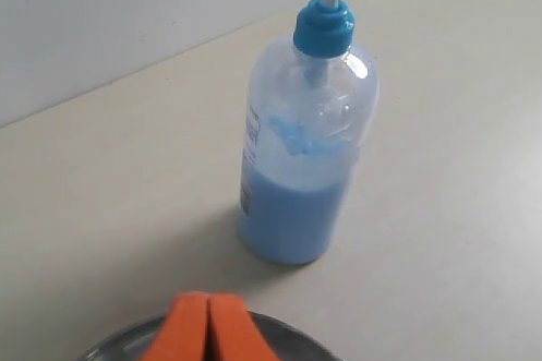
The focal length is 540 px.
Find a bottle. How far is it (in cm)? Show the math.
Pixel: (313, 82)
Edges: (247, 103), (371, 115)
Size in the image = sqrt((371 - 247)^2 + (115 - 103)^2) = 125 px
Physical size: about 8.3 cm
Depth = focal length * physical size / size in the image = 540 * 8.3 / 125 = 35.9 cm
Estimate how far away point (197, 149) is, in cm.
55.5
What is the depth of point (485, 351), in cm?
41.6
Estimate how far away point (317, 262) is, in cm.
46.7
